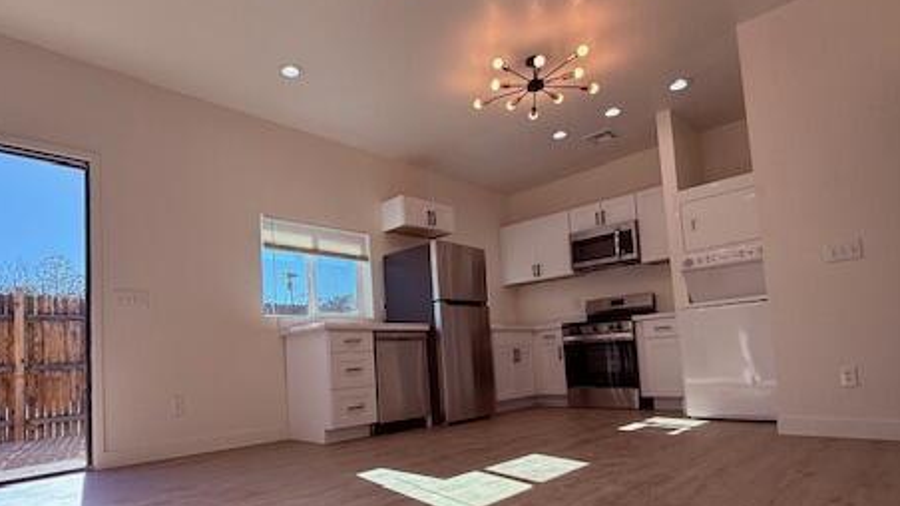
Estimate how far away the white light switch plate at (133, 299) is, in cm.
333.4
